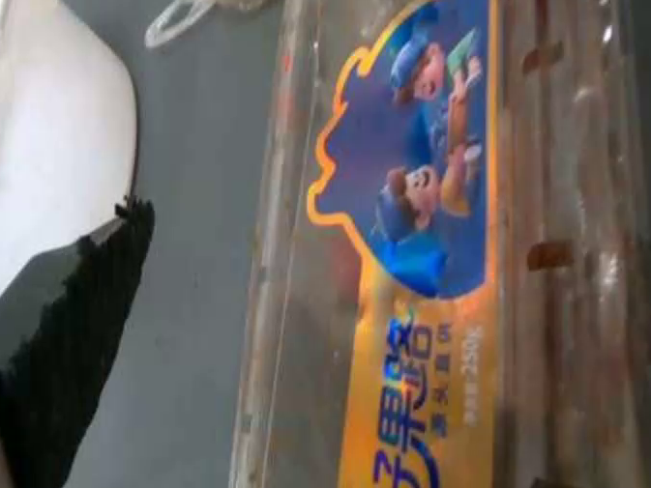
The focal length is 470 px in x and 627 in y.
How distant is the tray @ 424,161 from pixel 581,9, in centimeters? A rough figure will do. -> 4
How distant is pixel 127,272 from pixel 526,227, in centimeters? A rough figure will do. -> 9
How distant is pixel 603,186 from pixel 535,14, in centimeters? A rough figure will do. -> 4
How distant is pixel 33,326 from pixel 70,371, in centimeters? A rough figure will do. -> 1
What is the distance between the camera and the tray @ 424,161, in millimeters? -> 116
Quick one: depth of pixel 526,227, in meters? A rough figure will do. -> 0.10
